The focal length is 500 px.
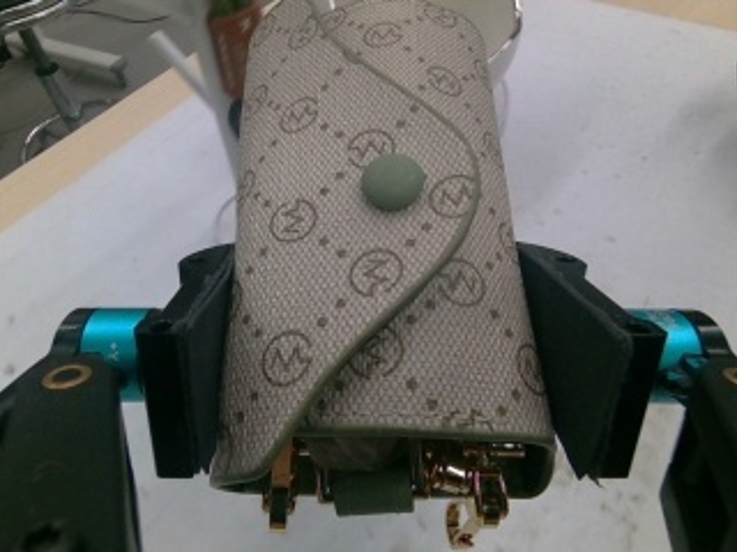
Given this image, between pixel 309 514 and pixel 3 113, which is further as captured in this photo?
pixel 3 113

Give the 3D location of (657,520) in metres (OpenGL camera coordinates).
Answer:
(0.111, -0.095, -0.200)

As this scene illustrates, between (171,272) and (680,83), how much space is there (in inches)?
14.99

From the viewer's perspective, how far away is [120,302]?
0.856 ft

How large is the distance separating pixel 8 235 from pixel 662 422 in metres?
0.37

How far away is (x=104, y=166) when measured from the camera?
32.9 cm

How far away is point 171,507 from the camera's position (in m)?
0.20

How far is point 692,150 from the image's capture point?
336mm

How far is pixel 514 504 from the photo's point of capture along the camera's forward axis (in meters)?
0.20

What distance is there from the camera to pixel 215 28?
175 millimetres

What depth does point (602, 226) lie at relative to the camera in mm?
295

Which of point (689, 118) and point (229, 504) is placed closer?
point (229, 504)

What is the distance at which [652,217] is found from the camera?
29.9 centimetres

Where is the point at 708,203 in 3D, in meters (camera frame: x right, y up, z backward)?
(0.198, 0.042, -0.306)

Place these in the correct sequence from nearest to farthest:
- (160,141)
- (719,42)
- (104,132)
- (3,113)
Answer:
(160,141) → (104,132) → (719,42) → (3,113)

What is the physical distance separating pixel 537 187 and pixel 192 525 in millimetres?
261

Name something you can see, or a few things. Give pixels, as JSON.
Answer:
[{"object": "monogrammed key pouch", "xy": [378, 254]}]

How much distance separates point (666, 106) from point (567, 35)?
0.11 metres
